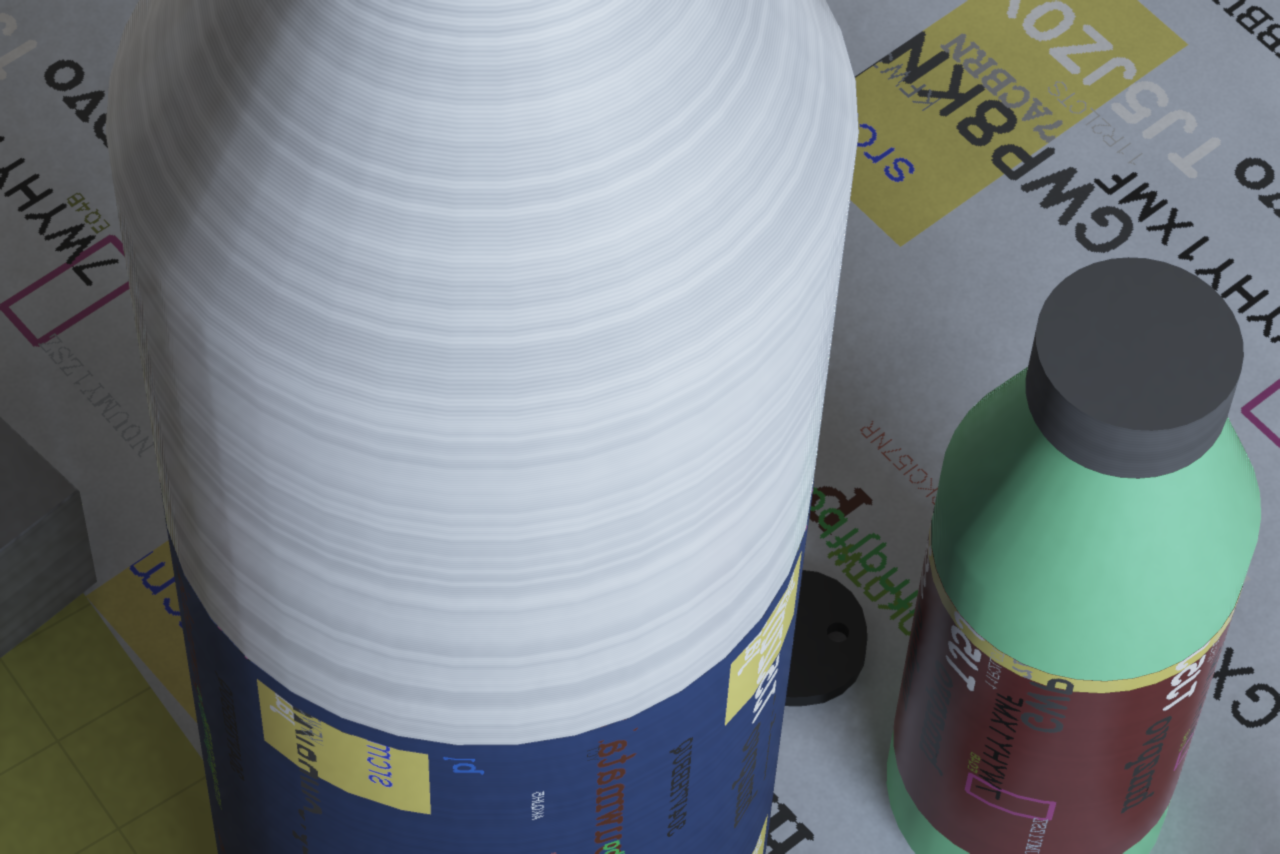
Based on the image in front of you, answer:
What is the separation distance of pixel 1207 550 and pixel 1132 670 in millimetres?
25

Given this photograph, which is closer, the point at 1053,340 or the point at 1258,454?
the point at 1053,340

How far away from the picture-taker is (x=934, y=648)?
58.7 cm

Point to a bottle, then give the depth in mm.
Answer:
(1078, 576), 547 mm

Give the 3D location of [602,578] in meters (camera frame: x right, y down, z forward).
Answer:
(-0.004, 0.018, 0.442)

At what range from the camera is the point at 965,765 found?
0.601 metres

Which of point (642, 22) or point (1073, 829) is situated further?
point (1073, 829)

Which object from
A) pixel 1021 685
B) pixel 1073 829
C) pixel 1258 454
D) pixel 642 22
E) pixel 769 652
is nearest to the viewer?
pixel 642 22

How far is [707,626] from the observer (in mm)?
469

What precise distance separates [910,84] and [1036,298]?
5.5 centimetres

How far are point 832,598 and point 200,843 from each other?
12.1cm

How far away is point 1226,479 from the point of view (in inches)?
21.58

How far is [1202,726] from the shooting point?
0.654 meters

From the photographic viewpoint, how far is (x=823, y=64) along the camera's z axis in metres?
0.425

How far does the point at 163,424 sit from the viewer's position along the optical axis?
45.3 centimetres

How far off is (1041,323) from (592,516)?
0.403ft

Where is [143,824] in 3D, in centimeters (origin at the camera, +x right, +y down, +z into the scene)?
(-8.6, 6.9, 63.7)

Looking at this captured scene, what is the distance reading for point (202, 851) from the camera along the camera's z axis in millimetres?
634
